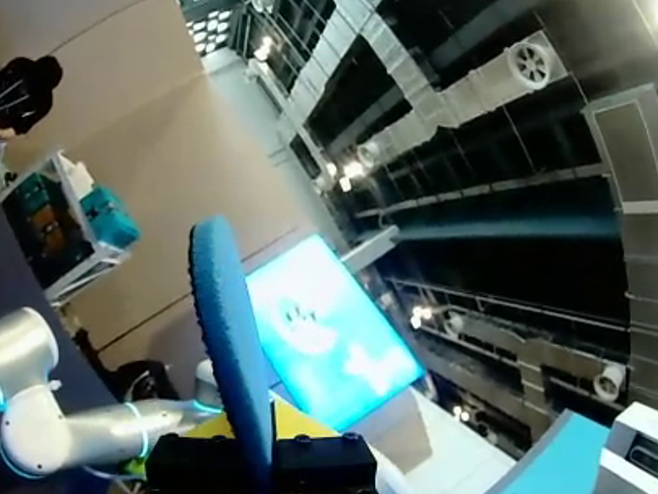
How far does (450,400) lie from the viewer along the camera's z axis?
715.2 cm

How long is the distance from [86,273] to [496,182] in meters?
4.965

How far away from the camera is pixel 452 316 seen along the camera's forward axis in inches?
261.55

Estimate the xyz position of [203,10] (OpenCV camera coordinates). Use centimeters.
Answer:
(-214.4, -467.4, 520.7)

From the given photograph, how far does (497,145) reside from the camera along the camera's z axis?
4.180m

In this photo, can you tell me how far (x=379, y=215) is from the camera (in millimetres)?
7219

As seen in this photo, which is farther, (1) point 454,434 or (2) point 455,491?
(1) point 454,434

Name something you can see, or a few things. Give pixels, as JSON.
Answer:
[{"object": "insole", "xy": [233, 343]}]

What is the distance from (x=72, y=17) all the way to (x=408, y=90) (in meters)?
3.906

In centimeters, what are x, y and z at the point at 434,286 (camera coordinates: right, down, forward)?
(216.2, 76.8, 672.7)

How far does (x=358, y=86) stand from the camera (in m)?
5.319

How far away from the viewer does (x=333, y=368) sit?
1.711 m

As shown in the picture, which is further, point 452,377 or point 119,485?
point 452,377

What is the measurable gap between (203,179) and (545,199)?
13.467ft

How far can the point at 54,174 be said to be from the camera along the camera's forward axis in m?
1.659

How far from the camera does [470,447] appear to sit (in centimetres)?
264.0

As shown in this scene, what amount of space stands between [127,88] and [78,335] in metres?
1.836

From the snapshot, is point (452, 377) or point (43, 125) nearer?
point (43, 125)
